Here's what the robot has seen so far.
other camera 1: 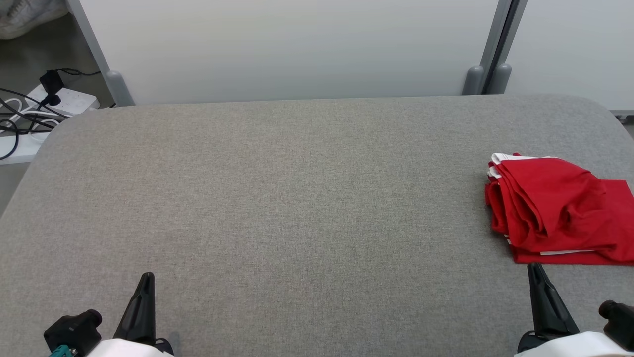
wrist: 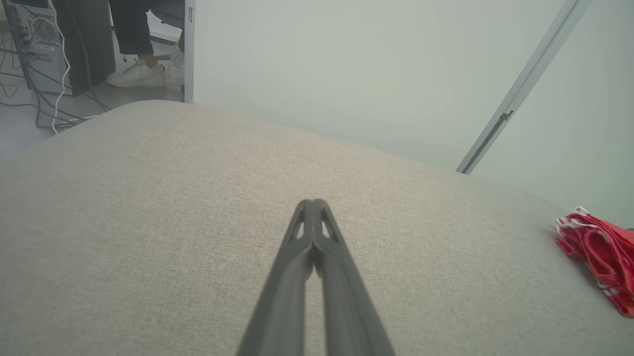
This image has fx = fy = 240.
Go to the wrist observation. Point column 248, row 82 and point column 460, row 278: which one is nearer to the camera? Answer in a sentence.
Looking at point column 248, row 82 and point column 460, row 278, what sits nearer the lens is point column 460, row 278.
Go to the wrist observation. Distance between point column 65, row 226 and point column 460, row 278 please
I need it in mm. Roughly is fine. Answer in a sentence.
Measured in 3D, the distance from point column 65, row 226 to point column 460, row 278 is 397 mm.
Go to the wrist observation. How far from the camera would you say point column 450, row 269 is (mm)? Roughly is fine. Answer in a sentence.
Relative to the camera, point column 450, row 269 sits at a depth of 282 mm.
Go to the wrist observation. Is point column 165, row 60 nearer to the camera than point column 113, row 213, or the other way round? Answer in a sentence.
Comparing how far point column 113, row 213 and point column 165, row 60 are from the camera, the nearer is point column 113, row 213.
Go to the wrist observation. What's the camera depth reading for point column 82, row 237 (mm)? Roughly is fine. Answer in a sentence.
Relative to the camera, point column 82, row 237 sits at a depth of 200 mm.
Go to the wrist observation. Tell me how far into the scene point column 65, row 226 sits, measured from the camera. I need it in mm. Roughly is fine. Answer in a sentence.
Seen from the camera, point column 65, row 226 lies at a depth of 203 mm.
